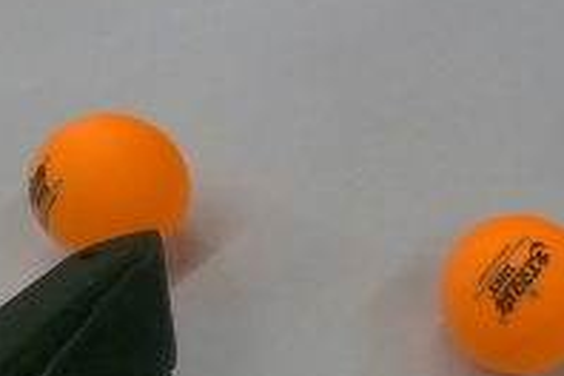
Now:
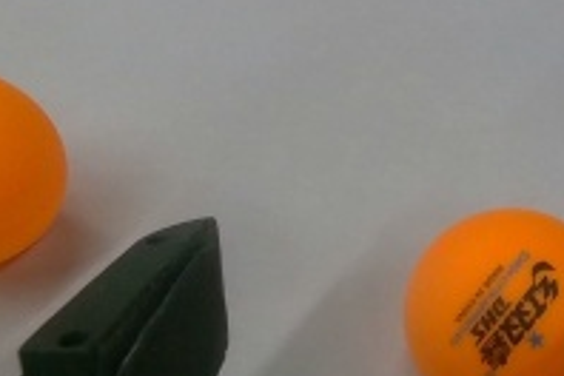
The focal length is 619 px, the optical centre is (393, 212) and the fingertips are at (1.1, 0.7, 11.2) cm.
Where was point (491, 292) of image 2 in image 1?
[502, 261]
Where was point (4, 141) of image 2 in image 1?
[152, 168]
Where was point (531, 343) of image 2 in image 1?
[531, 295]
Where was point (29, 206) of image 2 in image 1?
[164, 216]
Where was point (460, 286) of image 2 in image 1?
[480, 260]
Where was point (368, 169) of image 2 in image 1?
[409, 201]
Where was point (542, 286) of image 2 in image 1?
[537, 257]
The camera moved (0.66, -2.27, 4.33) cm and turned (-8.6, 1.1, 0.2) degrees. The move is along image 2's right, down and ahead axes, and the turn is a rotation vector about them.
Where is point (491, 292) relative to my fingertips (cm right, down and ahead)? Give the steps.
In image 1: (502, 261)
Lens distortion: small
Without the rotation = (502, 261) rotated by (8.6, -1.1, -0.2) degrees = (490, 168)
Parallax in y = 168 − 292 = -124 px
Pixels from centre = 168 − 212 = -44 px
Depth = (focal length × move down − pixels from centre × move ahead) ÷ parallax = (619 × (-2.27) − (-44) × 4.33) ÷ (-124) = (-1405.13 − (-190.52)) ÷ (-124) = -1214.61 ÷ (-124) = 9.8 cm
Right of the camera = (x − centre x) × depth ÷ focal length = (491 − 393) × 9.8 ÷ 619 = 1.6 cm
Down from the camera = (y − centre y) × depth ÷ focal length = (292 − 212) × 9.8 ÷ 619 = 1.3 cm
Offset = (right, down, depth) − fingertips = (1.6, 1.3, 9.8) − (1.1, 0.7, 11.2) = (0.5, 0.6, -1.4) cm
If I closed now, would that point be between the fingertips? yes
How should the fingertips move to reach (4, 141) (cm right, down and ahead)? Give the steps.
In image 1: (152, 168)
Lens distortion: small
Without the rotation = (152, 168) rotated by (8.6, -1.1, -0.2) degrees = (132, 73)
Parallax in x = 132 − 4 = 128 px
Pixels from centre = 132 − 393 = -261 px
Depth = (focal length × move right − pixels from centre × move ahead) ÷ parallax = (619 × 0.66 − (-261) × 4.33) ÷ 128 = (408.54 − (-1130.13)) ÷ 128 = 1538.67 ÷ 128 = 12.0 cm
Right of the camera = (x − centre x) × depth ÷ focal length = (4 − 393) × 12.0 ÷ 619 = -7.5 cm
Down from the camera = (y − centre y) × depth ÷ focal length = (141 − 212) × 12.0 ÷ 619 = -1.4 cm
Offset = (right, down, depth) − fingertips = (-7.5, -1.4, 12.0) − (1.1, 0.7, 11.2) = (-8.6, -2.1, 0.8) cm
If I closed now, would that point be between the fingertips? no
